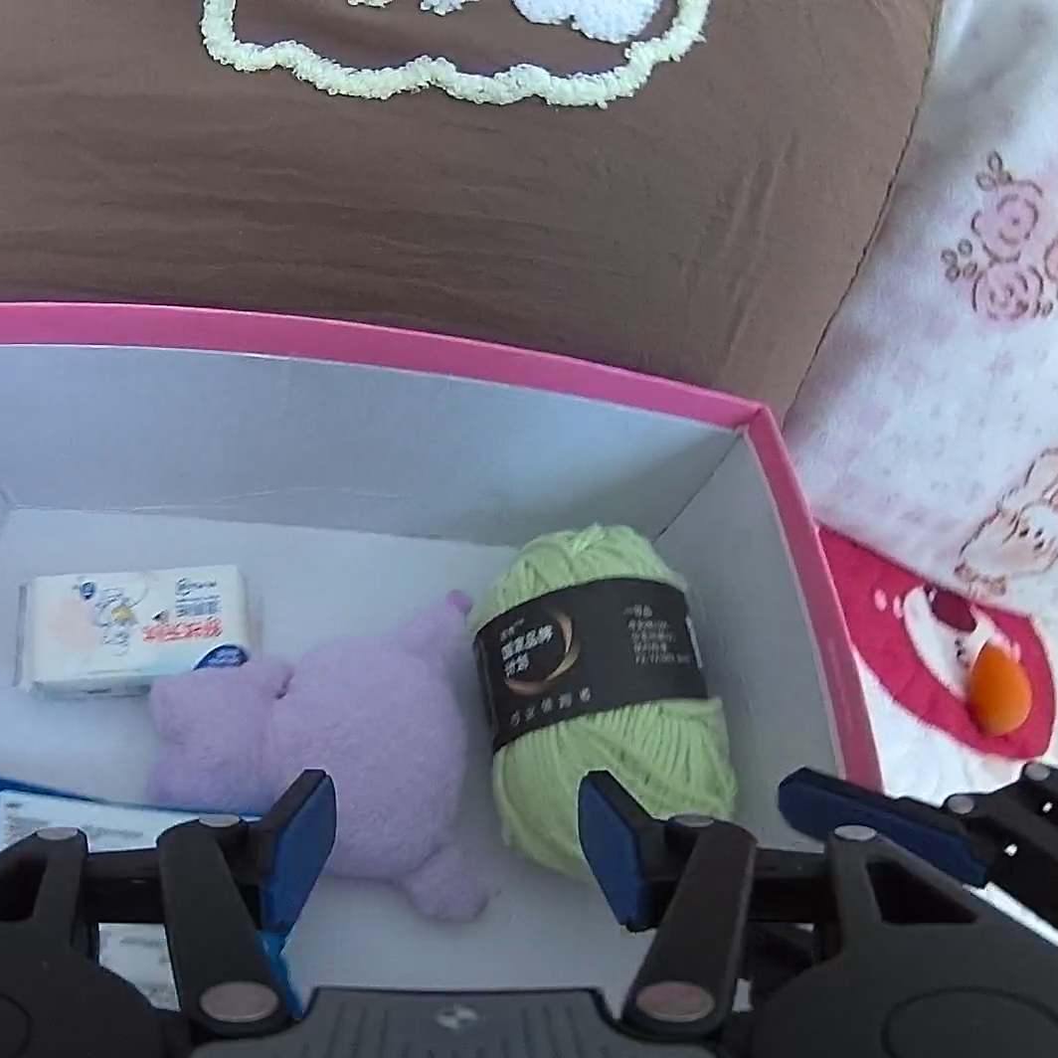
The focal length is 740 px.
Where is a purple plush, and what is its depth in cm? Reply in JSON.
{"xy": [365, 711], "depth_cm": 22.2}
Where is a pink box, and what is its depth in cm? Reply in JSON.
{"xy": [371, 473], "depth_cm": 26.5}
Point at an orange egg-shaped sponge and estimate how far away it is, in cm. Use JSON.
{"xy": [1000, 688], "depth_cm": 33.4}
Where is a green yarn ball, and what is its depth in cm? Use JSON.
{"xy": [663, 752], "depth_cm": 20.4}
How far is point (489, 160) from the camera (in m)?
0.19
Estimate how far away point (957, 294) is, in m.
0.26
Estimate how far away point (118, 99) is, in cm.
16.3
